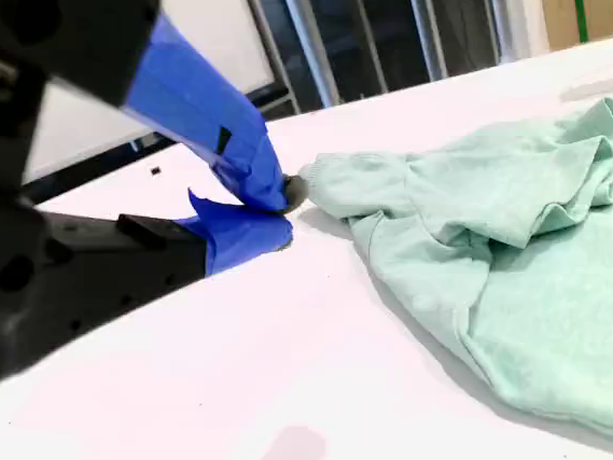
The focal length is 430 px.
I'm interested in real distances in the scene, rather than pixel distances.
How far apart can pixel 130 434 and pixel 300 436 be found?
59 millimetres

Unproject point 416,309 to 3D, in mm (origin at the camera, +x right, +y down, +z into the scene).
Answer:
(32, 24, 124)

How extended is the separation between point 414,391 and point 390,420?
1.0 cm

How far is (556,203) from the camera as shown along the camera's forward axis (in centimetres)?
13.6

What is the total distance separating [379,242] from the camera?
0.16 meters

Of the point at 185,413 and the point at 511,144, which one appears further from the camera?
the point at 511,144

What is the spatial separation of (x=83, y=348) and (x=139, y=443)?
91mm

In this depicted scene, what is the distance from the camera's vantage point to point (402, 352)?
11.9 centimetres

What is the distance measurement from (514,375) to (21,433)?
166 mm

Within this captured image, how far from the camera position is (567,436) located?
0.08 meters

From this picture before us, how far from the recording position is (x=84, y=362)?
184 mm

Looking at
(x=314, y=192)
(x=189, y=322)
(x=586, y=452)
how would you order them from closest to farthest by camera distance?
(x=586, y=452) → (x=189, y=322) → (x=314, y=192)

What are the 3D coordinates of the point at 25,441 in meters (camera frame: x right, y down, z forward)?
(-0.098, 0.074, 0.145)

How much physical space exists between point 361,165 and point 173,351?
0.14m

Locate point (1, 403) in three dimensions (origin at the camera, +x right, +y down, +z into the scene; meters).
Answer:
(-0.129, 0.073, 0.177)

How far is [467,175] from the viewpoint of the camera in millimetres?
195

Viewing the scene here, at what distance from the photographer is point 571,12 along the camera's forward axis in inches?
60.57

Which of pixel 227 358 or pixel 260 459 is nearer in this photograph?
pixel 260 459

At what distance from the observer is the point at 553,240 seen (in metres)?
0.14

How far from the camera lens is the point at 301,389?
0.396 feet

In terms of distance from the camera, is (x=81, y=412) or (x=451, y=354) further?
(x=81, y=412)

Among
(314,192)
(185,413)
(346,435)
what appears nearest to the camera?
(346,435)

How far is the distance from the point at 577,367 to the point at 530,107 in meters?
0.25
